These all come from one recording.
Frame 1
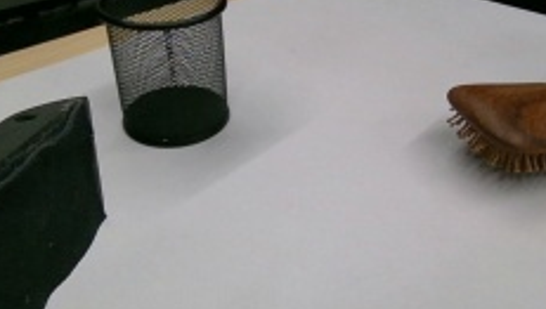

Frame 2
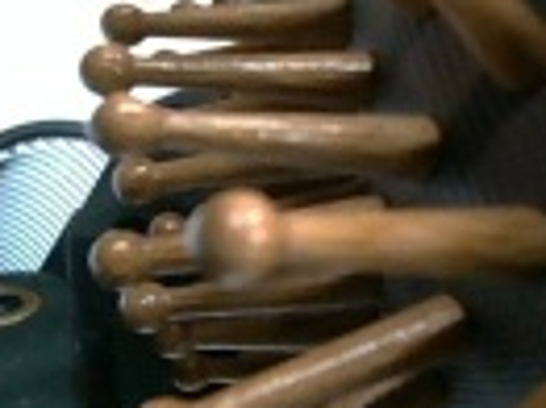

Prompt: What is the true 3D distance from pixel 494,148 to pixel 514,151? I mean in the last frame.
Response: Straight line: 0.3 cm.

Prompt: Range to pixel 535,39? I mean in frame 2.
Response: I'd say 6.4 cm.

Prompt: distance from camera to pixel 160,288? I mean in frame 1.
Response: Its depth is about 28.2 cm.

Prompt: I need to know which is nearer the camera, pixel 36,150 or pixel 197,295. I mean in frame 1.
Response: I'd say pixel 36,150.

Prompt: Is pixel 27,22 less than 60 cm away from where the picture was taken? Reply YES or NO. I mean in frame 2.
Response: YES.

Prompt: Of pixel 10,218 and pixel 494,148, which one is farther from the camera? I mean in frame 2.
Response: Probably pixel 10,218.

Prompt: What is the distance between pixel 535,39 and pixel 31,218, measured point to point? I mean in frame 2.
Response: That's roughly 19.4 cm.

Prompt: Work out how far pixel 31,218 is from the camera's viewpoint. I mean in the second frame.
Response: Maybe 24.0 cm.

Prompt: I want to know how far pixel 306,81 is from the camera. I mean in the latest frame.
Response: Approximately 8.9 cm.

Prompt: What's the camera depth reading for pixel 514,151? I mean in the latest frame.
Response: Depth: 6.9 cm.

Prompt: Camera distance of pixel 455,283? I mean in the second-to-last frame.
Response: 27.9 cm.

